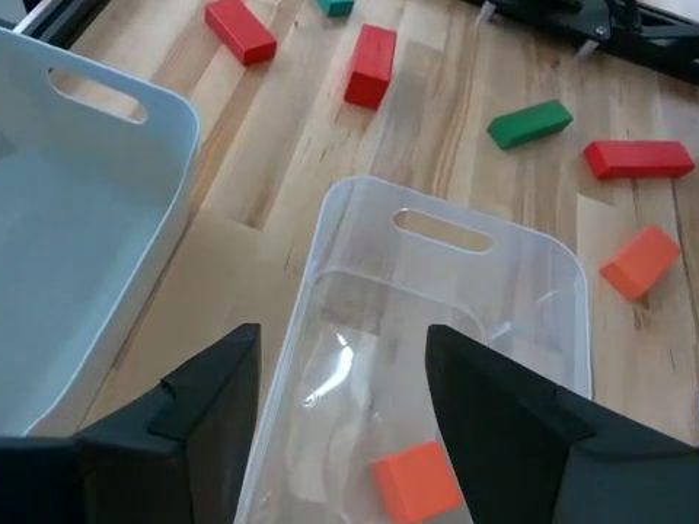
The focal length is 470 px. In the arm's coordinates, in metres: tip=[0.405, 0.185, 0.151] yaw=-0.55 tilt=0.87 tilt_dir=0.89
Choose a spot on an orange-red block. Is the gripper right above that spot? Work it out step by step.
Orange-red block: pixel (418, 478)
Where the gripper would land: (282, 450)
Error right in the picture ≈ 0.064 m
Error up in the picture ≈ -0.016 m
Picture right, in the arm's axes = (cos(yaw), sin(yaw)) = (cos(-0.55), sin(-0.55)) = (0.853, -0.523)
Picture up, in the arm's axes = (-sin(yaw), cos(yaw)) = (0.523, 0.853)
Move = error right · picture right + error up · picture up = 0.064 · (0.853, -0.523) + (-0.016) · (0.523, 0.853) = (0.046, -0.047) m
Target = tip + move = (0.405, 0.185) + (0.046, -0.047) = (0.451, 0.138) m
Distance to move = √(0.046² + (-0.047)²) = 0.066 m
Lined up (within 0.02 m)? 0.066 ≥ 0.02, so no
